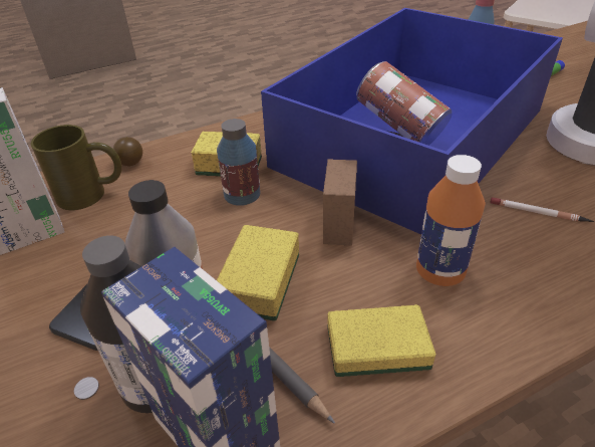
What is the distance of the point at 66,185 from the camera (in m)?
0.641

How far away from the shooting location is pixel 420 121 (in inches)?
26.16

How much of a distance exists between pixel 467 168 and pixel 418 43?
1.629 feet

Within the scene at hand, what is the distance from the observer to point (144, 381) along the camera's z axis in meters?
0.379

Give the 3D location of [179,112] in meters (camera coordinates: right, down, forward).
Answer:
(-0.563, -0.529, 2.359)

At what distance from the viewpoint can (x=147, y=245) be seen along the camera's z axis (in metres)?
0.416

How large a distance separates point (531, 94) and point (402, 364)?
476 mm

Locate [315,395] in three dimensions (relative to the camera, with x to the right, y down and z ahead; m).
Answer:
(0.016, 0.150, 0.441)

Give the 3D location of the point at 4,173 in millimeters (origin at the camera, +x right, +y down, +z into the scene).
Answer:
(-329, -56, 552)

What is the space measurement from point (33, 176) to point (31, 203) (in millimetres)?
37

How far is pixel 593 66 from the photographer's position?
0.678 meters

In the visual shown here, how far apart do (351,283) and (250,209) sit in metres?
0.181

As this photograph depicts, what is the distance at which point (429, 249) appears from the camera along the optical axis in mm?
528

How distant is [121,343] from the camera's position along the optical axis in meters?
0.377

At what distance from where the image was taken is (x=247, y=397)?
33.4 centimetres

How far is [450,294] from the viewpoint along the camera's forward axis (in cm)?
53.9
